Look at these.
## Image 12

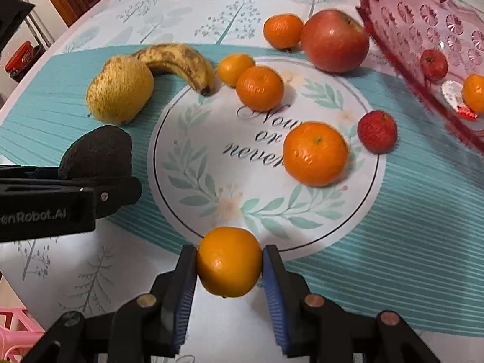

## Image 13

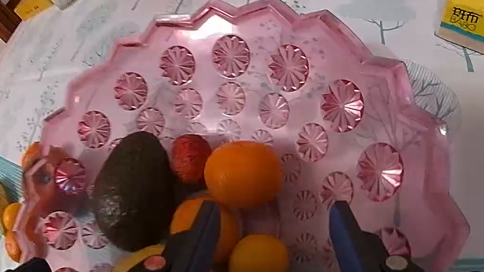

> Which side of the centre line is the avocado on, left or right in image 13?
left
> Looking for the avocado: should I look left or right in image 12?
left
